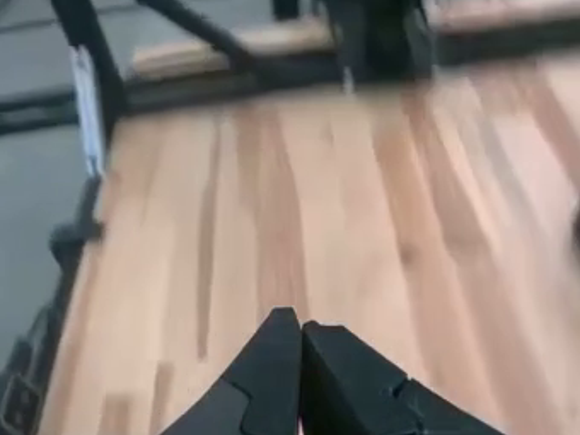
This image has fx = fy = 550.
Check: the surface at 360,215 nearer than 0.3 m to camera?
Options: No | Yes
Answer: No
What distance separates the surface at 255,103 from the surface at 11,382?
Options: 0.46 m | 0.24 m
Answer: 0.46 m
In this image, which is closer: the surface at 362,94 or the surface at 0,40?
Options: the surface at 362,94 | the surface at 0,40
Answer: the surface at 362,94
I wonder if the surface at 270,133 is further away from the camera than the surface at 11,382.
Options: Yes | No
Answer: Yes
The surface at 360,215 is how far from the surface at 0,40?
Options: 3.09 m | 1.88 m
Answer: 3.09 m
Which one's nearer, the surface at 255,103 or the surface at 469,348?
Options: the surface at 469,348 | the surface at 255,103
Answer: the surface at 469,348
